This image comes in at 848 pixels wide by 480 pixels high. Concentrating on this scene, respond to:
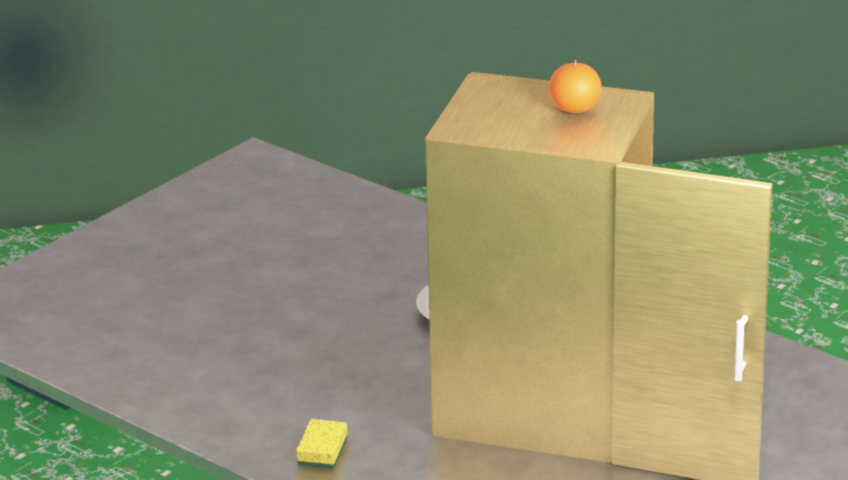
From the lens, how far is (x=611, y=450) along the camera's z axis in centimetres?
432.5

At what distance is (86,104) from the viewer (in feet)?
22.333

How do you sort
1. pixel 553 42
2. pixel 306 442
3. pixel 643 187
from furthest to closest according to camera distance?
pixel 553 42 → pixel 306 442 → pixel 643 187

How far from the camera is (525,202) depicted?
163.64 inches

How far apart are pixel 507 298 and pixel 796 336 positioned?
7.440 ft

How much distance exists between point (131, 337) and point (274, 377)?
290 mm

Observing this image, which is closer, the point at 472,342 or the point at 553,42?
the point at 472,342

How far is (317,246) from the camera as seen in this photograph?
4.979 m

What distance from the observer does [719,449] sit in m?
4.245

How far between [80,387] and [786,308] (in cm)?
241.1

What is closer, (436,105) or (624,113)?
(624,113)

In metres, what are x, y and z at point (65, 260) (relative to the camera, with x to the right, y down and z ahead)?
(-0.652, 0.037, 4.953)

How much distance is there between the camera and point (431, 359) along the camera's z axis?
14.258ft

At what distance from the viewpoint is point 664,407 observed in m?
4.243

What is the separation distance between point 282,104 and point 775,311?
136.5 cm

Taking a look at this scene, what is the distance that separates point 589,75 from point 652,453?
23.90 inches

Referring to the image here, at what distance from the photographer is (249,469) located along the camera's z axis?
4342 mm

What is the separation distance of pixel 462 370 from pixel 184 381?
52.3cm

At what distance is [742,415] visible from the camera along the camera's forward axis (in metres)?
4.201

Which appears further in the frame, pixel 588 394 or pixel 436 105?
pixel 436 105

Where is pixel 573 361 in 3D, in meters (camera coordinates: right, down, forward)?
(0.234, 0.190, 4.267)

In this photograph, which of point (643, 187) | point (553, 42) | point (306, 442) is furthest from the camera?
point (553, 42)

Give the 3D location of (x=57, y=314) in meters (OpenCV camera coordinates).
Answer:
(-0.643, 0.131, 4.783)
